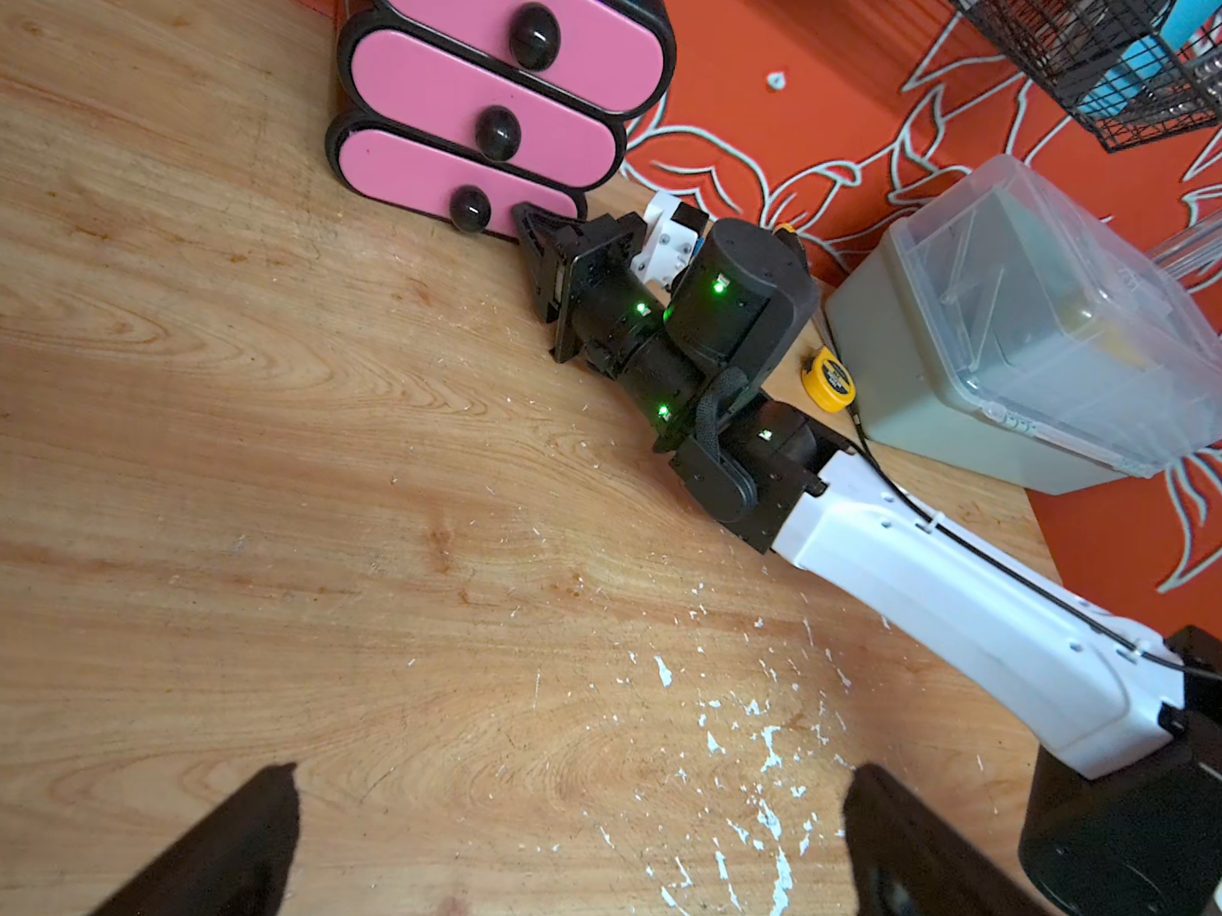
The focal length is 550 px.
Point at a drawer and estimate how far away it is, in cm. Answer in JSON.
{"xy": [411, 84], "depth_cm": 33.8}
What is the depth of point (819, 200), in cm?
63.6
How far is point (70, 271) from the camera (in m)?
0.291
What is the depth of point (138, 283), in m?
0.306
